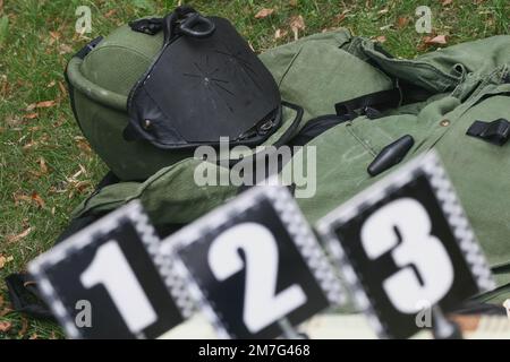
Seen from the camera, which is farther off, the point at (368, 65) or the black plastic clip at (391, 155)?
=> The point at (368, 65), it's more distant.
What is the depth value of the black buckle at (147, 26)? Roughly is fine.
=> Looks like 6 feet.
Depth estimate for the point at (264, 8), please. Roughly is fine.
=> The camera is 8 feet from the point at (264, 8).
